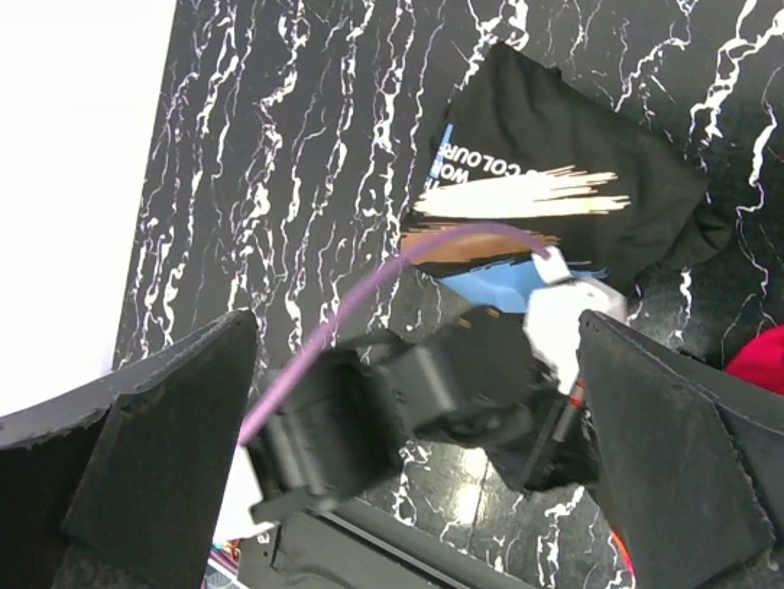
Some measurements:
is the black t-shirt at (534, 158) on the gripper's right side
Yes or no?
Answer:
Yes.
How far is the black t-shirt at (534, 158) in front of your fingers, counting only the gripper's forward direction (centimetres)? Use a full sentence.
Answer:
Along the gripper's pointing direction, the black t-shirt at (534, 158) lies ahead of the fingertips by 29.1 centimetres.
